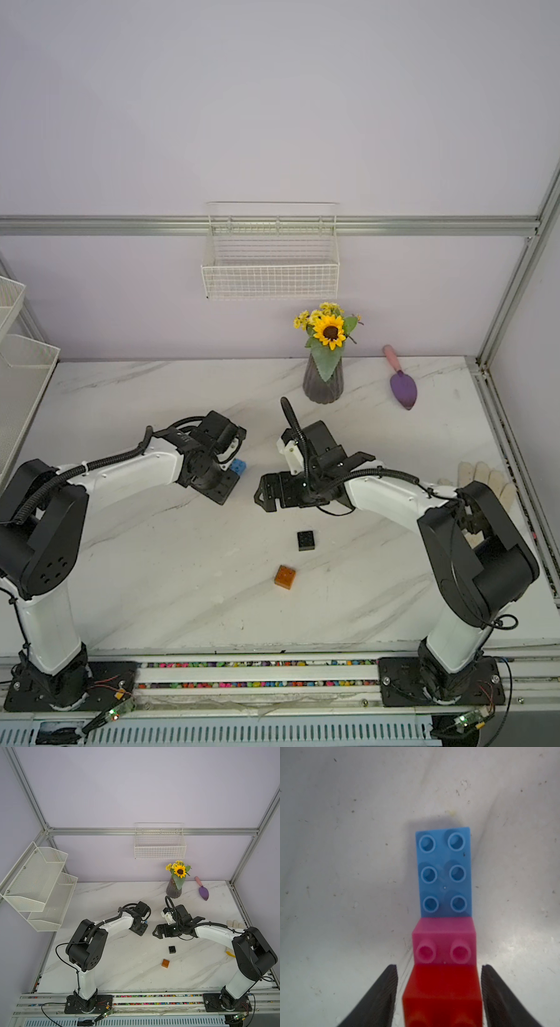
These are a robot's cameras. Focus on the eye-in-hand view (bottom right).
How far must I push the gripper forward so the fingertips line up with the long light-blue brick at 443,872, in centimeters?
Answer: 2.2cm
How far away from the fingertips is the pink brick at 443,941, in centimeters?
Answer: 3.1cm
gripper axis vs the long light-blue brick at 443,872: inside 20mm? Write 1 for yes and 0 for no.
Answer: 0
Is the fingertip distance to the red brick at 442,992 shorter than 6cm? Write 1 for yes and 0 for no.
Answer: 1
